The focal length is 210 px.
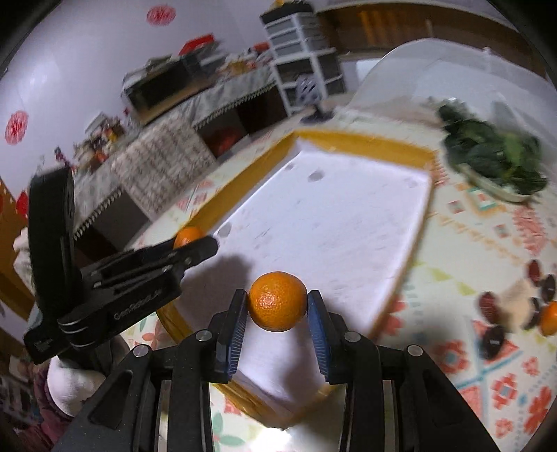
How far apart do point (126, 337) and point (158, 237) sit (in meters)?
0.182

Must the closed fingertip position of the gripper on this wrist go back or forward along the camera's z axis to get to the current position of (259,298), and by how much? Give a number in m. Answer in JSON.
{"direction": "back", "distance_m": 0.020}

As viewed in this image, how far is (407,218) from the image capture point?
0.195 metres

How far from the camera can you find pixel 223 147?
4.602 ft

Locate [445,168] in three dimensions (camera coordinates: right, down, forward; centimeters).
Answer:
(24.4, -10.3, 22.2)

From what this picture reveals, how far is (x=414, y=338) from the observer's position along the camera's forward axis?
5.05 inches

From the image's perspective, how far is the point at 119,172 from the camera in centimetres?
67.1

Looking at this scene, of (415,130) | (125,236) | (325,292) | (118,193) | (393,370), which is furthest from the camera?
(125,236)

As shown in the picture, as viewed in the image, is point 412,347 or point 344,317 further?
point 344,317

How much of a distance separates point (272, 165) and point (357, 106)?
26.6cm

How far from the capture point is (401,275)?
0.525 ft

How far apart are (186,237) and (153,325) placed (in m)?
0.135

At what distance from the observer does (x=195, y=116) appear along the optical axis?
1.044 metres

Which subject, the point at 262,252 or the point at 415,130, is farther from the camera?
the point at 415,130

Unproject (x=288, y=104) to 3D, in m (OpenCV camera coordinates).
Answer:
(0.104, -1.032, 1.389)

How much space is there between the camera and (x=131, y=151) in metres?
0.681

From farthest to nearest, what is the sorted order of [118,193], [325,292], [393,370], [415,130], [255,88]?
[255,88] > [118,193] > [415,130] > [325,292] > [393,370]

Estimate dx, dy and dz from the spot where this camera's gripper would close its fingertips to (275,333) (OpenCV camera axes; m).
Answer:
(-0.001, 0.043, 0.040)

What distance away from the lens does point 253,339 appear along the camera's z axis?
0.172 m

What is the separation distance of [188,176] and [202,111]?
1.679ft

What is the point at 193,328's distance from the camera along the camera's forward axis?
7.74 inches

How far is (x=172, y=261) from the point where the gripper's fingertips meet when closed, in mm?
75

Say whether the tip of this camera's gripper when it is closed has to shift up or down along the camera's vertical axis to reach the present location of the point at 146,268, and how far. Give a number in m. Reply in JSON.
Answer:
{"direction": "up", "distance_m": 0.018}

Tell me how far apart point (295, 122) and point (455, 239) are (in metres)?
0.439

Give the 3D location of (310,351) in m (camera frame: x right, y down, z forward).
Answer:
(0.028, 0.088, 0.150)

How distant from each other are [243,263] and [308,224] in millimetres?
84

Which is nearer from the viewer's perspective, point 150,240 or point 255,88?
point 150,240
